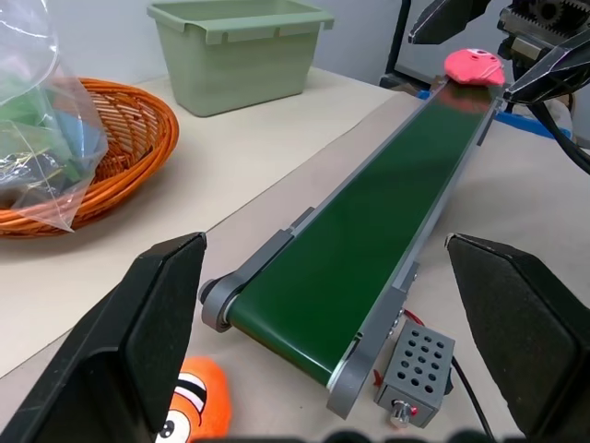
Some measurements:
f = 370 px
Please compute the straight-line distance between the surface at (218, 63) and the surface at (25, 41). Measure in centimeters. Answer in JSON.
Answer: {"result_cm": 27.3}
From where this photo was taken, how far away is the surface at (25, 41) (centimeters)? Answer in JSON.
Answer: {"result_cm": 28.9}
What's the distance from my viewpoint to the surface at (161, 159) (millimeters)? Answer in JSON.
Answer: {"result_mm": 359}
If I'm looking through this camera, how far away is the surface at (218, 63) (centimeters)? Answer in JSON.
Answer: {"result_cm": 52.6}
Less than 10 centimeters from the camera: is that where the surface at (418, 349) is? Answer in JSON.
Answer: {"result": false}
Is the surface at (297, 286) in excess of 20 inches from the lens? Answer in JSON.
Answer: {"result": false}
